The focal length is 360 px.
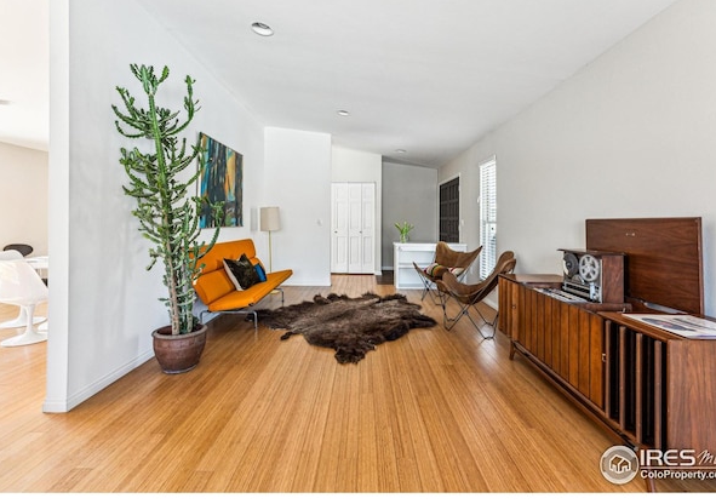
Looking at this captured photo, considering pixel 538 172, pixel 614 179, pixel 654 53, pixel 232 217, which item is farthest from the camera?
pixel 232 217

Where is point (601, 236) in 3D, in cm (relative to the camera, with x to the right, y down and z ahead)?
(180, -11, 262)

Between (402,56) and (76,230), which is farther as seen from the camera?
(402,56)

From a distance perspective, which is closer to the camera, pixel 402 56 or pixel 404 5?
pixel 404 5

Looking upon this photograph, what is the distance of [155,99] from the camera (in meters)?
3.14

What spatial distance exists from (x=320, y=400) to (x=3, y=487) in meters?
1.53

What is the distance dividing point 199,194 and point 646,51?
411 centimetres

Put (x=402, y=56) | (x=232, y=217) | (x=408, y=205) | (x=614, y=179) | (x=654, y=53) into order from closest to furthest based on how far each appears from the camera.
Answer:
(x=654, y=53), (x=614, y=179), (x=402, y=56), (x=232, y=217), (x=408, y=205)

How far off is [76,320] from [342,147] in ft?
21.8

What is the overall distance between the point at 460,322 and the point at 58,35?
4.30 meters

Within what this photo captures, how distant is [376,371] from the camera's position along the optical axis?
286cm

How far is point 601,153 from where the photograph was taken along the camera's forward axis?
2.84 metres

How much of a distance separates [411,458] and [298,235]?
5.28 meters

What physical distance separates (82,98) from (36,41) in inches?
64.7

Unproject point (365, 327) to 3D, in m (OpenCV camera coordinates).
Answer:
(0.08, 0.84, 3.97)

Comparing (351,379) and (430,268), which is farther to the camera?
(430,268)

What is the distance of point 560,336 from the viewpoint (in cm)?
229

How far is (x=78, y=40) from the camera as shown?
2.27m

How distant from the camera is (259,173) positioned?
628 cm

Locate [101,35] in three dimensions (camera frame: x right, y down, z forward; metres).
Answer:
(-1.78, -1.50, 2.48)

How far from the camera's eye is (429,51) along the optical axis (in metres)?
3.04

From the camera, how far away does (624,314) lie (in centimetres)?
190

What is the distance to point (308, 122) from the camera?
598cm
